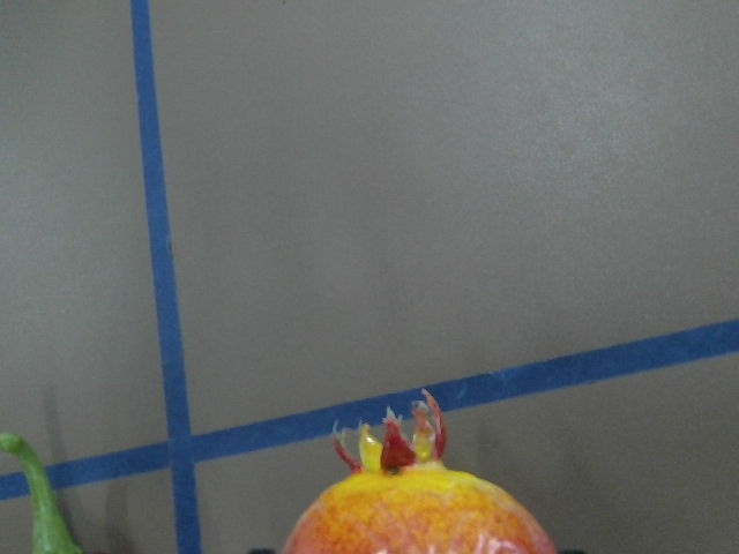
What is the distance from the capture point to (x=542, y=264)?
0.19 m

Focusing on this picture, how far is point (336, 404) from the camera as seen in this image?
0.643ft

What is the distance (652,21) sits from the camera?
0.656 feet

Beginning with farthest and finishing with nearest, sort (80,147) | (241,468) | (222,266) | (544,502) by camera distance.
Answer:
(80,147) → (222,266) → (241,468) → (544,502)

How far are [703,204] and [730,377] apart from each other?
0.190 ft

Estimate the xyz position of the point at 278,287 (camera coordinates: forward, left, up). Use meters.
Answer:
(0.212, 0.036, -0.005)

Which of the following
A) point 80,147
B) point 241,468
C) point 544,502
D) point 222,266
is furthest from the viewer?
point 80,147

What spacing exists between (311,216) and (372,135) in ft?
0.14

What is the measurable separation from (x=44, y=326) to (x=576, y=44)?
25.2cm

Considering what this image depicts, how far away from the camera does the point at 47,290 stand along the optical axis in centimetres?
24.0

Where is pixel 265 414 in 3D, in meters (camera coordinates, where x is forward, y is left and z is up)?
(0.202, 0.040, -0.053)

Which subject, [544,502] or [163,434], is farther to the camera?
[163,434]

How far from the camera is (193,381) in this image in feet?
0.70

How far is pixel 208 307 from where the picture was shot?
0.22 metres

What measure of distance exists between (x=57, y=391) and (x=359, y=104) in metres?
0.18

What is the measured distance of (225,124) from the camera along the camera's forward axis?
23.7 centimetres

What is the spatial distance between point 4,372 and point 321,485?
15.5cm

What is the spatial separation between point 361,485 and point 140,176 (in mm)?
177

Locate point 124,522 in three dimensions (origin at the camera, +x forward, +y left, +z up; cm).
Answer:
(20.5, 9.5, -9.6)

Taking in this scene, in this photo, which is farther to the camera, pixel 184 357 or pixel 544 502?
pixel 184 357

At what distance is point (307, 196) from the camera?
0.717 feet

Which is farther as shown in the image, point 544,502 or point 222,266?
point 222,266

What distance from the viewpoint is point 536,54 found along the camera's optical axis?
20.8 cm
